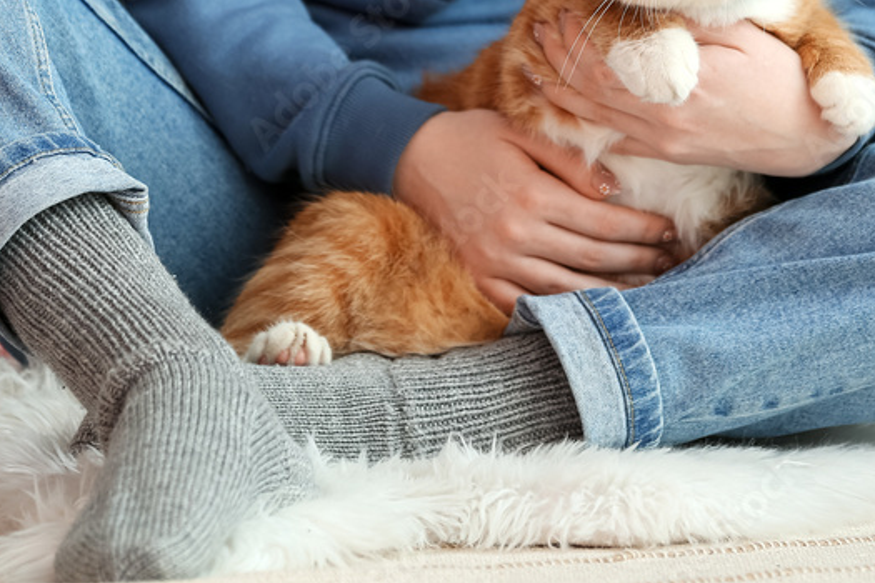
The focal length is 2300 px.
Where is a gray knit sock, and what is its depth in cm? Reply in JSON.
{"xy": [144, 398], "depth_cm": 113.7}
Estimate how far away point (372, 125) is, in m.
1.37
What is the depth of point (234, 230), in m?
1.41
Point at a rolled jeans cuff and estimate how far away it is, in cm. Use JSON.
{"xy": [24, 200], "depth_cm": 117.3}
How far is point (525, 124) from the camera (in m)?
1.35
